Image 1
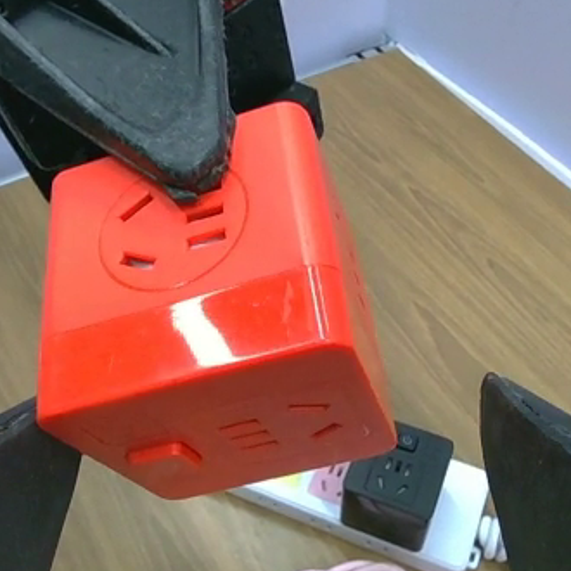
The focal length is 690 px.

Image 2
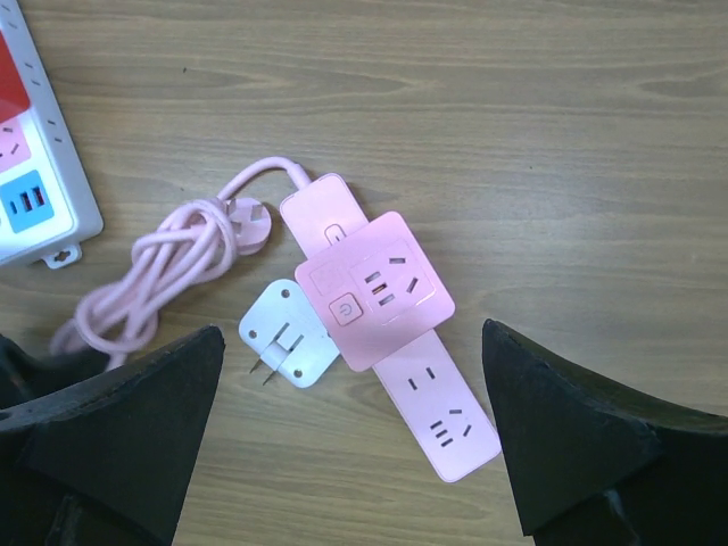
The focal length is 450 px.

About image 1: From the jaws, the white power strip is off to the right as seen in the photo.
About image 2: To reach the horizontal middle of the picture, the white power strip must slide right.
